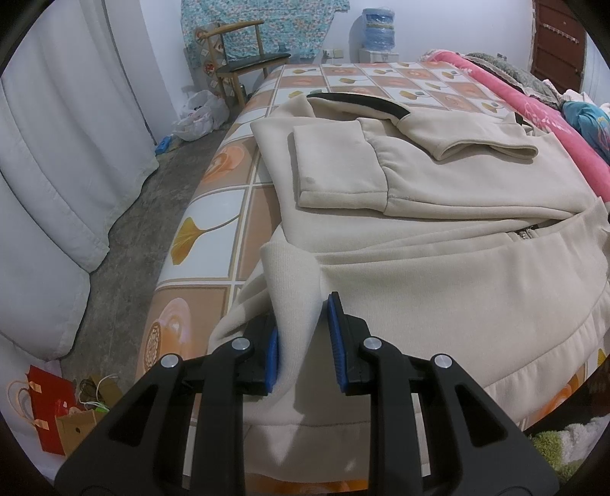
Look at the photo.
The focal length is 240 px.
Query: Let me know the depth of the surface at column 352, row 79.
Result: Close to 0.398m.
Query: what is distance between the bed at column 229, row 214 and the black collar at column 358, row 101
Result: The distance is about 0.181m.
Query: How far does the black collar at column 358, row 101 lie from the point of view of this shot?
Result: Roughly 0.217m from the viewpoint.
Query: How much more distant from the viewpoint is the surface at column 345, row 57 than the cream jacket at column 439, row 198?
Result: Roughly 1.347m farther from the camera.
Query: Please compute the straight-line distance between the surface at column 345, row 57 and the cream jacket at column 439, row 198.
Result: The distance is about 2.059m.
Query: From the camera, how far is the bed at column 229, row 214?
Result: About 0.185m.
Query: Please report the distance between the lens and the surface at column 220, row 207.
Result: Around 0.192m.
